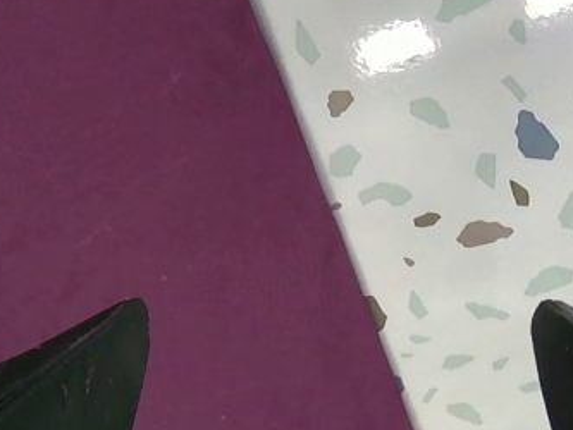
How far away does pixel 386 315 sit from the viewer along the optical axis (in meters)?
0.29

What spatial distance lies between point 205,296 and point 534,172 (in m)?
0.15

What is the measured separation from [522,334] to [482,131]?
0.322 feet

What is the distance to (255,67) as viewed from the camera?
0.24 m

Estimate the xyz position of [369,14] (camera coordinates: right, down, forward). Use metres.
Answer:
(0.027, -0.066, 0.222)

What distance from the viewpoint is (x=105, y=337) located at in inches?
4.94

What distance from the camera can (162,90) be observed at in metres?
0.25

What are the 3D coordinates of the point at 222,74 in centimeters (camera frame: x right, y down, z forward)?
(-2.2, -4.9, 24.0)

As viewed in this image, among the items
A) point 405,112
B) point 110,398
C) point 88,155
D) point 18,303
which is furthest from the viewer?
point 18,303

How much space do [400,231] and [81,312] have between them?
15.1 centimetres

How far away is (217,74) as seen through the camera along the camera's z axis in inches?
9.47

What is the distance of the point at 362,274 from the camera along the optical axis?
279 mm

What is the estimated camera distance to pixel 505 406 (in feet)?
1.00

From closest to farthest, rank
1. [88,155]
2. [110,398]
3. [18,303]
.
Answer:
[110,398] → [88,155] → [18,303]

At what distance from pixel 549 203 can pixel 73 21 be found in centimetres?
18.2

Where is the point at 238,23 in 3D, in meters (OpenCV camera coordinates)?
(-0.016, -0.064, 0.230)

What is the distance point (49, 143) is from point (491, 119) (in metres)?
0.17

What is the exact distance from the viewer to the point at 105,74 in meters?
0.25

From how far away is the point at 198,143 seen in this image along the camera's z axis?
0.26 meters

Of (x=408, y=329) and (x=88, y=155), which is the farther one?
(x=408, y=329)

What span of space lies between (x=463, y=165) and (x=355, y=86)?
0.05 metres
